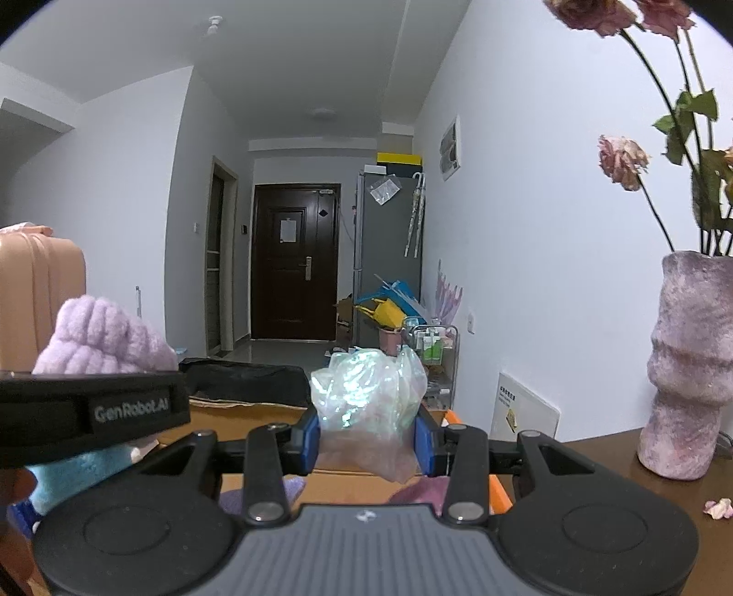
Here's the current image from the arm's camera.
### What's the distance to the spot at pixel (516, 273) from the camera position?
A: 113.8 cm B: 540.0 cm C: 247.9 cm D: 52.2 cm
A: 113.8 cm

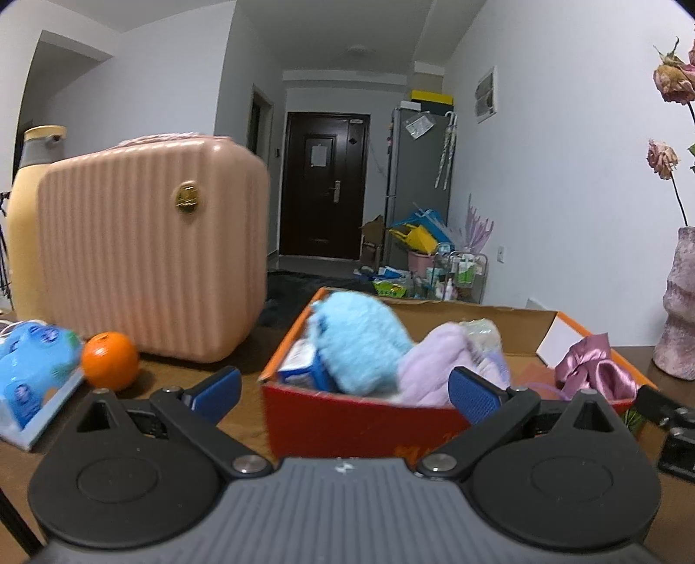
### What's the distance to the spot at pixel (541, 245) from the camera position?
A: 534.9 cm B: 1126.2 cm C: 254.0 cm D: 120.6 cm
D: 120.6 cm

